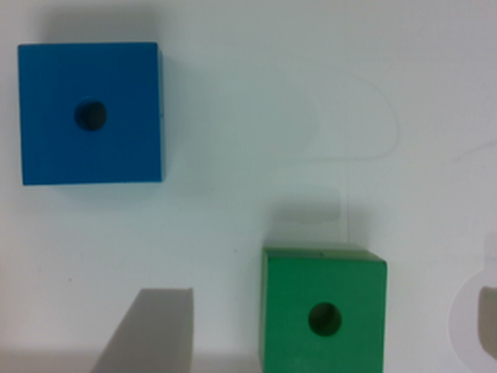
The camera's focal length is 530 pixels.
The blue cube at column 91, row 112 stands 1.1 inches high.
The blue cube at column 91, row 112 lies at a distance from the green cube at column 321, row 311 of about 6.4 inches.
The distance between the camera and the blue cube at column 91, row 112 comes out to 11.1 inches.
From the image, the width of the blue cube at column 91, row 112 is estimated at 2.7 inches.
